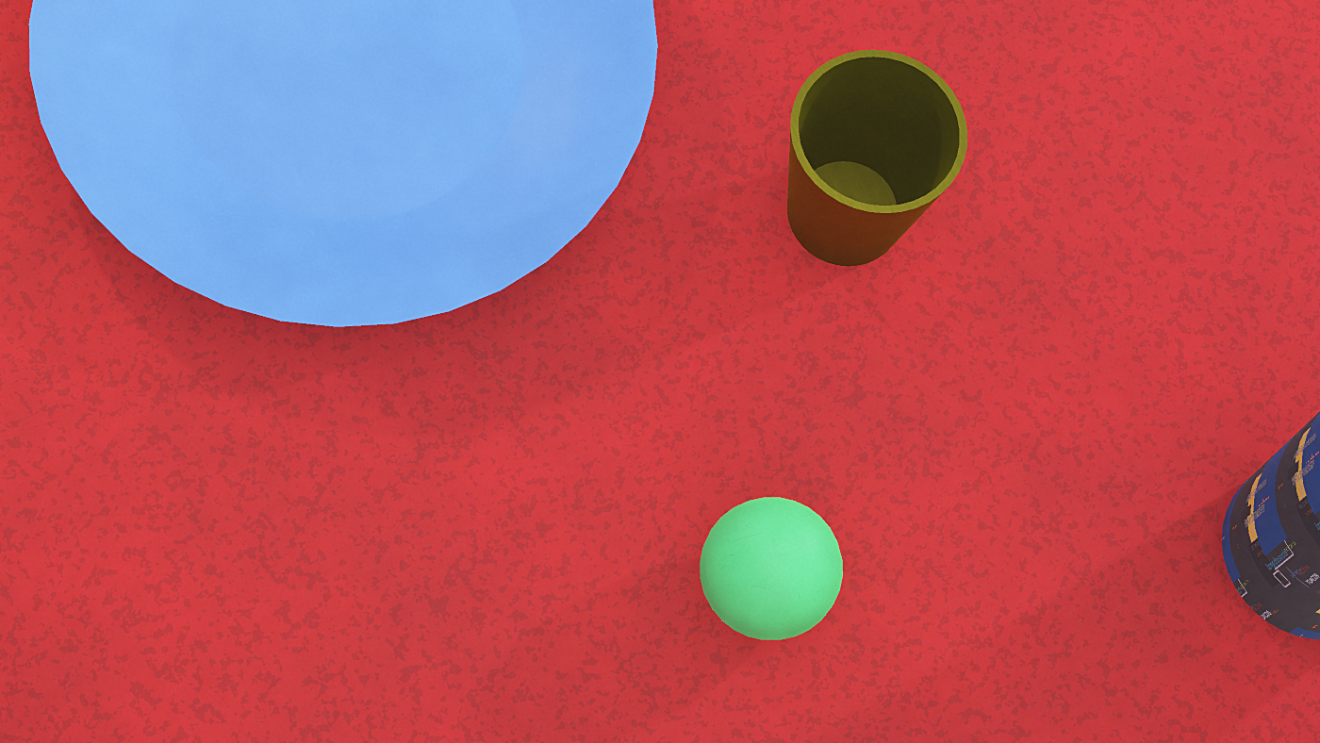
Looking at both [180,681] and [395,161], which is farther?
[395,161]

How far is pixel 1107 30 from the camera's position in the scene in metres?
1.076

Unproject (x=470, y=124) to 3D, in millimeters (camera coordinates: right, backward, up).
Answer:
(-76, -1029, 99)

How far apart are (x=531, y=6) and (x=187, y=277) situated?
0.606 ft

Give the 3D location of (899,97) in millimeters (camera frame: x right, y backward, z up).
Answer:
(92, -994, 106)

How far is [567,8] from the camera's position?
104.3 centimetres

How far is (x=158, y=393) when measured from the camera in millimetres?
983

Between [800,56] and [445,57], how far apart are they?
0.146 m

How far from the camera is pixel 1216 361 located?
103.1 centimetres

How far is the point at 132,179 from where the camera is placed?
99.4 cm

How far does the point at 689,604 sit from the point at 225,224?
232mm

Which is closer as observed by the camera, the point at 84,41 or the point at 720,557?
the point at 720,557

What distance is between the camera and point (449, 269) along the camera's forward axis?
3.258 feet

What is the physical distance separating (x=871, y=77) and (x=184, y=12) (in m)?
0.278

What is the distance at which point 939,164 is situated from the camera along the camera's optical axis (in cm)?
98.6

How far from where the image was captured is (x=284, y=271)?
0.989 m
